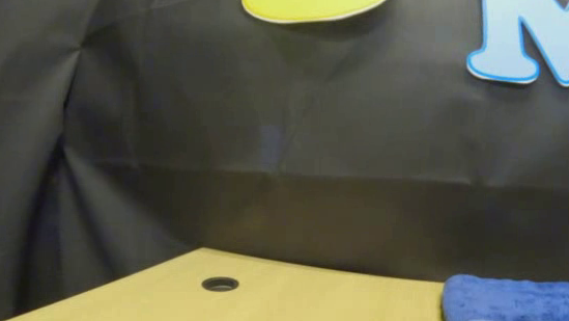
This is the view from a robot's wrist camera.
Question: The surface at <319, 19> is it farther from camera than the surface at <507, 312>?
Answer: yes

Question: The surface at <146, 318> is it farther from camera than the surface at <342, 95>?
Answer: no

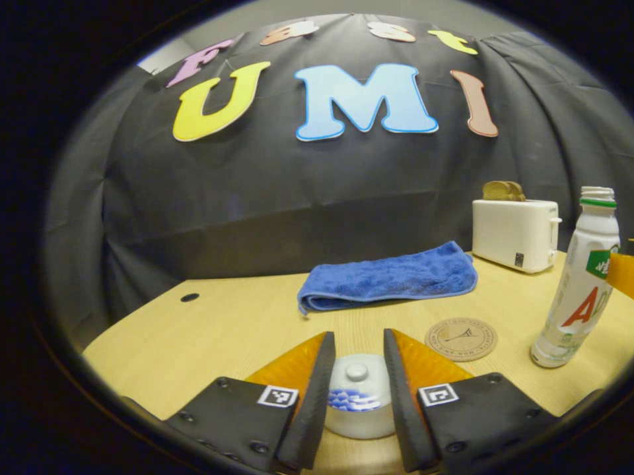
Question: The round cork coaster at <461, 338> is it farther from camera than the small white teapot at <360, 402>?
Answer: yes

Question: The wooden table at <209, 343> is it farther from camera than the folded blue towel at <388, 277>?
Answer: no

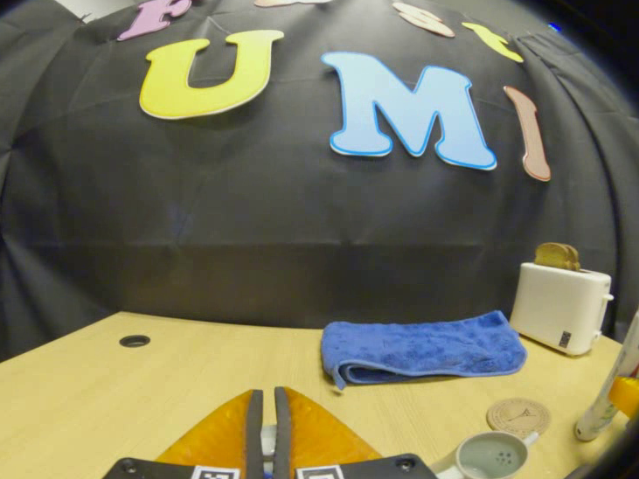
Question: The surface at <455, 430> is it farther from camera than the surface at <440, 358>?
Answer: no

Question: The light wooden table at <70, 402> is it farther from camera than the surface at <127, 366>?
Answer: no

